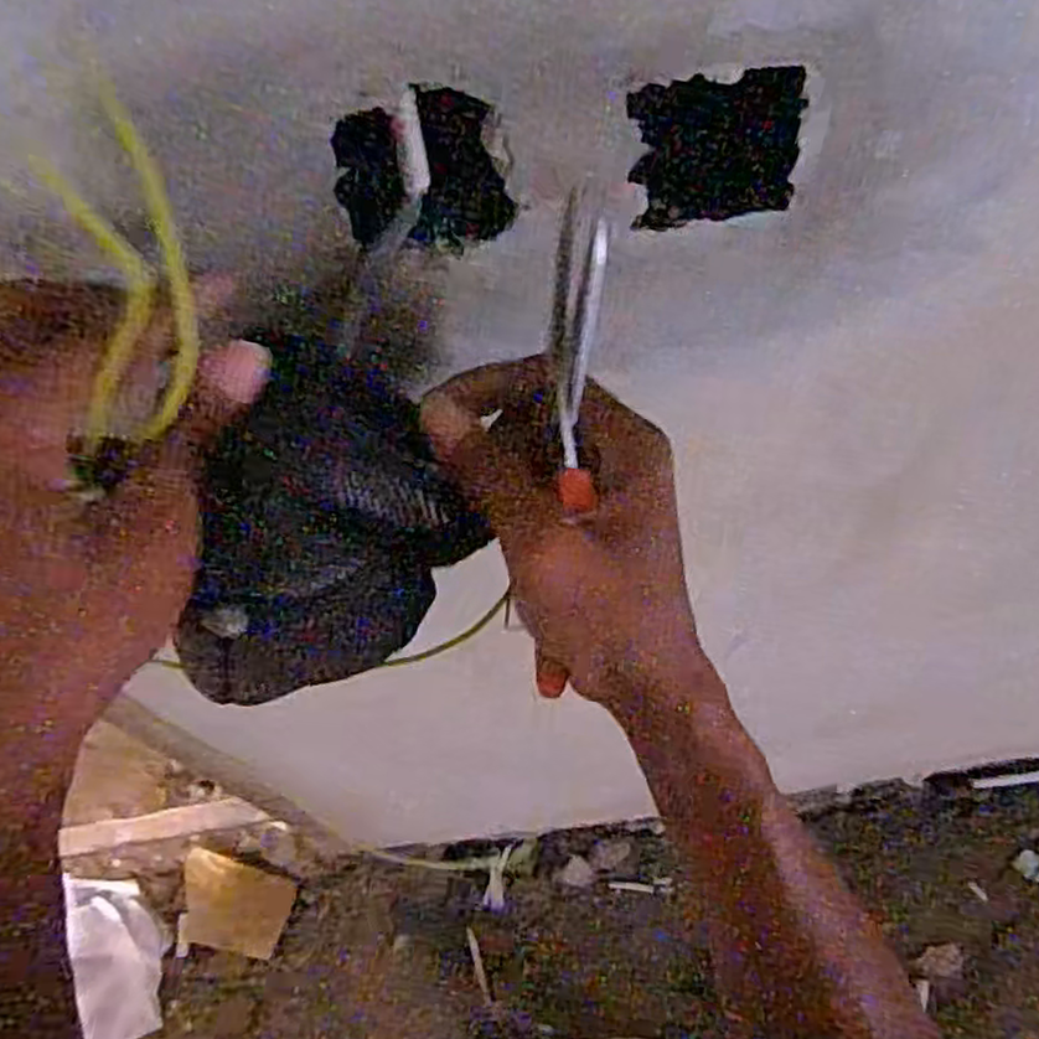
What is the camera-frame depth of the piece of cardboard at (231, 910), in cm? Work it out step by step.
Opposite edges: (182, 875), (291, 912)
Physical span across the view ≈ 19.4 cm
Apparent span = √((291 − 182)² + (912 − 875)²) = 115 px
Focal length ≈ 880 px
Distance from the camera = focal length × physical span / apparent span = 880 × 19.4 / 115 = 148.5 cm
